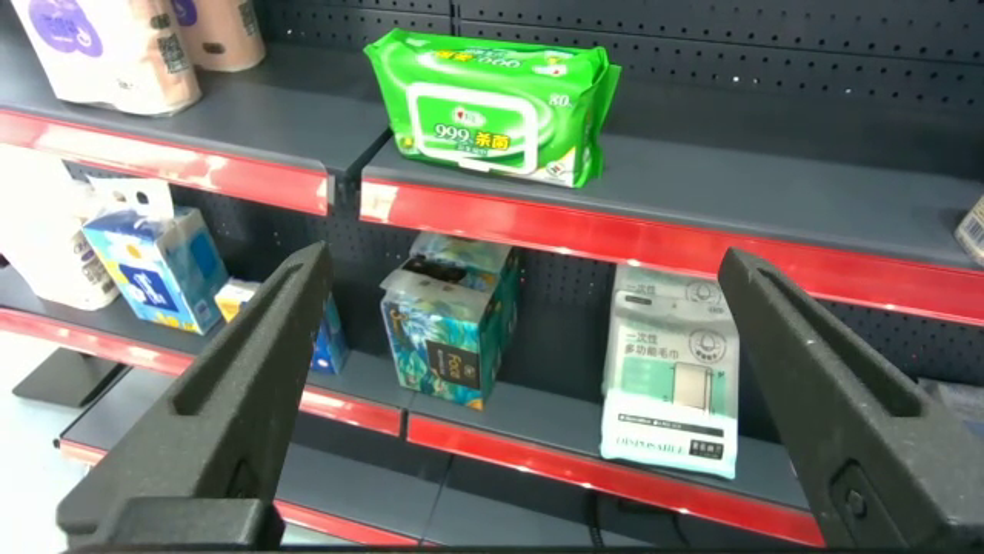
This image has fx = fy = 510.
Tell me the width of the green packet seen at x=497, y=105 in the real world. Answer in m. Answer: Approx. 0.104 m
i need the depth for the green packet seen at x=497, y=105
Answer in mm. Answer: Approx. 389 mm
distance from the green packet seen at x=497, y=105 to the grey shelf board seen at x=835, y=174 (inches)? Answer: Approx. 12.6 in
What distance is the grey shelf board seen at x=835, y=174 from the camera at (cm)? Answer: Approx. 46.3 cm
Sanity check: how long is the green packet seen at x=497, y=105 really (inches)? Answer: Approx. 7.2 in
